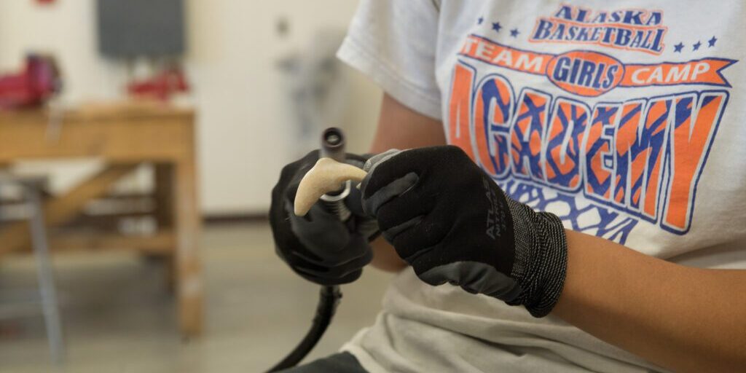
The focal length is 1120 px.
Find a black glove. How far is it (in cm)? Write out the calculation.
Location: (466, 226)
Edges: (371, 168), (562, 286)
Size in pixels = sqrt((562 - 371)**2 + (286 - 168)**2) = 225 px
Real size ~ 19.6 cm
Distance from the camera = focal length * real size / size in pixels = 1120 * 19.6 / 225 = 97.6 cm
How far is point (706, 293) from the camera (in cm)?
103.5
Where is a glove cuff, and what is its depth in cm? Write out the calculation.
Location: (537, 258)
Edges: (528, 207), (543, 315)
Size in pixels = sqrt((543 - 528)**2 + (315 - 207)**2) = 109 px
Real size ~ 10.0 cm
Distance from the camera = focal length * real size / size in pixels = 1120 * 10.0 / 109 = 102.8 cm
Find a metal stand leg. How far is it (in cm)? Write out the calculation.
Location: (44, 275)
Edges: (31, 186), (58, 363)
Size in pixels = sqrt((58 - 31)**2 + (363 - 186)**2) = 179 px
Real size ~ 46.3 cm
Distance from the camera = focal length * real size / size in pixels = 1120 * 46.3 / 179 = 289.7 cm
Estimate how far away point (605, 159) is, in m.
1.114
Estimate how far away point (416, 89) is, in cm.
129.5
